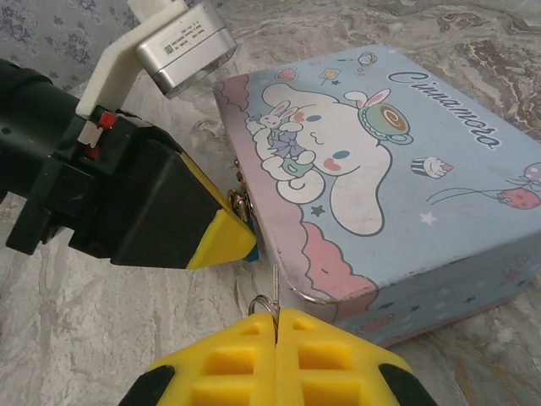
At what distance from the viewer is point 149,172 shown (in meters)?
0.150

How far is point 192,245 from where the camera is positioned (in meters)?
0.162

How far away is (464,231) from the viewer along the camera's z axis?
0.366ft

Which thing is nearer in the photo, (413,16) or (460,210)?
(460,210)

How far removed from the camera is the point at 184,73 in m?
0.144

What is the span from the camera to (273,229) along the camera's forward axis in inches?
4.82

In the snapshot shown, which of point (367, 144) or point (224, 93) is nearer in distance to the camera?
point (367, 144)

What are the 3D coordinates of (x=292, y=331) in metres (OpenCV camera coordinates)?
(0.005, 0.030, 0.078)

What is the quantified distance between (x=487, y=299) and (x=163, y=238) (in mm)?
156

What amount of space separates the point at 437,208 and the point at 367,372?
7.8cm

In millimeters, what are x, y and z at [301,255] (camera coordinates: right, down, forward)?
(10, 18, 112)

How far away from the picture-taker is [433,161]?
0.137 metres

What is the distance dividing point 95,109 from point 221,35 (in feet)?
0.208

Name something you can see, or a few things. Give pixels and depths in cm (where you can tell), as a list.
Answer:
- key (276, 283)
- padlock (243, 212): 19.3 cm
- light-blue cartoon tin (380, 169): 13.7 cm

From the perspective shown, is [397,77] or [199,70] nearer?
[199,70]

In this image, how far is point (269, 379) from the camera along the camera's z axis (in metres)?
0.060

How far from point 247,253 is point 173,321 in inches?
2.89

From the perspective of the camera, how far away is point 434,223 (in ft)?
0.377
